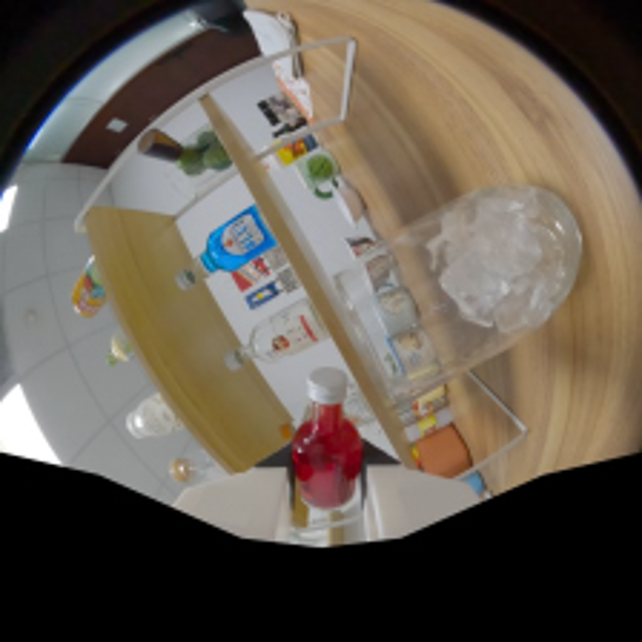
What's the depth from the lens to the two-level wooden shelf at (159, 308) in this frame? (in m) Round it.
about 0.23 m
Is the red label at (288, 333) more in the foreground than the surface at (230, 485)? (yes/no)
no
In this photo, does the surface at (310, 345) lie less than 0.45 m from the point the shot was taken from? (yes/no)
yes
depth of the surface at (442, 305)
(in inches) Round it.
about 3 in
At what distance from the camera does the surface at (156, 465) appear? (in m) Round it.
about 1.26 m
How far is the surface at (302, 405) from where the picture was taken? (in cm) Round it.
about 221 cm
